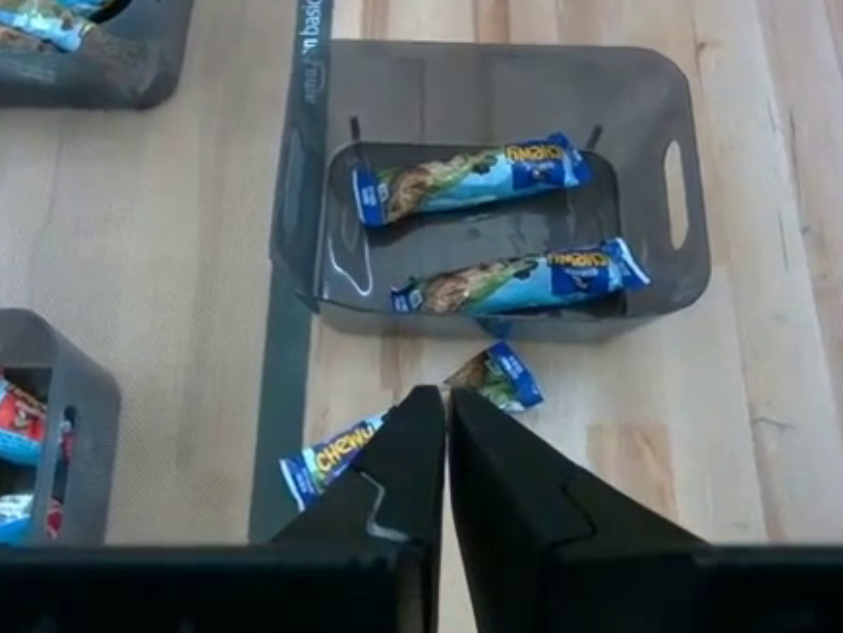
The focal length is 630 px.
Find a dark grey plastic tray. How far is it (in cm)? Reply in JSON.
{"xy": [443, 101], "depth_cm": 37.3}
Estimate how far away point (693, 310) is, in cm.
35.0
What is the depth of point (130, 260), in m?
0.368
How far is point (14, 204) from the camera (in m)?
0.381
